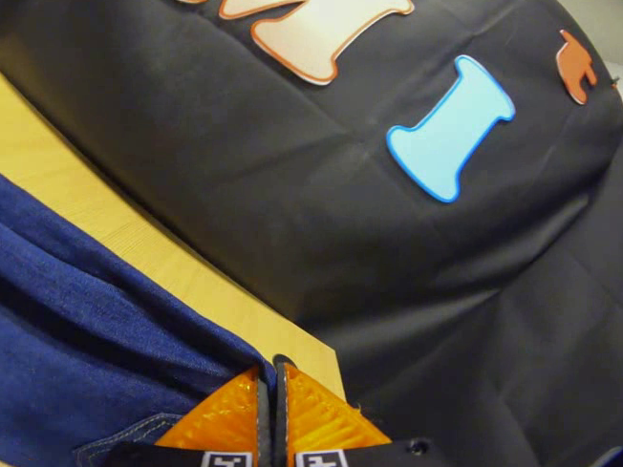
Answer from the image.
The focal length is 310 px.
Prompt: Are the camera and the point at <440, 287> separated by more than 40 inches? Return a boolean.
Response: False

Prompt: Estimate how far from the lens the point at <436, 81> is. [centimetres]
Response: I'd estimate 35.9 centimetres.

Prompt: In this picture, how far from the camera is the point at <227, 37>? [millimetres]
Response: Somewhere near 304 millimetres.

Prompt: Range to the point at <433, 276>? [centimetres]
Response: Maybe 55.7 centimetres.

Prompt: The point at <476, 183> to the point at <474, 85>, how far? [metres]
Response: Somewhere around 0.178 metres.

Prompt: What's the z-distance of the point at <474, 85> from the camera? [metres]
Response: That's 0.368 metres.

